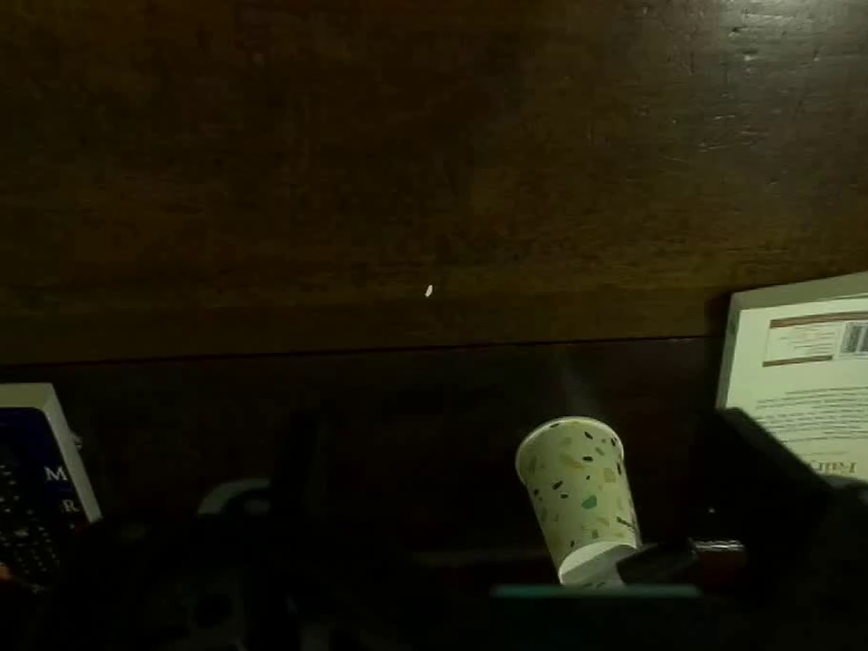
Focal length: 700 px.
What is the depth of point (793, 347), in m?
0.48
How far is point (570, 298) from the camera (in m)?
0.49
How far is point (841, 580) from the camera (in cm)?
8.9
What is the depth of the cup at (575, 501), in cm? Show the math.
True size ≈ 6.8 cm
Opposite edges: (536, 514), (628, 486)
Size in the image = √((628 - 536)² + (514 - 486)²) = 96 px
Depth = focal length × true size / size in the image = 700 × 6.8 / 96 = 49.6 cm
